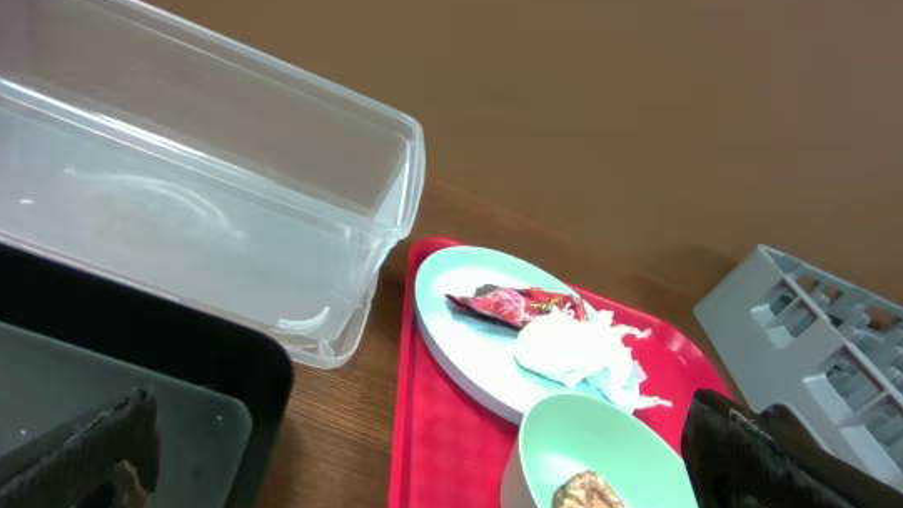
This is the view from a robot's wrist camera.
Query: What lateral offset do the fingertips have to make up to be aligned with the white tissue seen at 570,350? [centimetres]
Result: Estimate: 11.4 cm right.
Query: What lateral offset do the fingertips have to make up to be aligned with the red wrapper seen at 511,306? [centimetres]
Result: Estimate: 6.9 cm right.
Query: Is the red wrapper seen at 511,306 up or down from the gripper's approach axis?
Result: The gripper should go down.
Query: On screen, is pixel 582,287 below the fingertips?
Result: No.
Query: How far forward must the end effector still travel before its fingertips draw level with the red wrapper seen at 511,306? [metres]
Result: Close to 0.292 m.
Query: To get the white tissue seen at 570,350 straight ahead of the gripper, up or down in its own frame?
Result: Go down.
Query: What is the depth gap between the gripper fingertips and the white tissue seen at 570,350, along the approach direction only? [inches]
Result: Around 10.5 in forward.
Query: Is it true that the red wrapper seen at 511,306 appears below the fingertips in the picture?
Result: No.
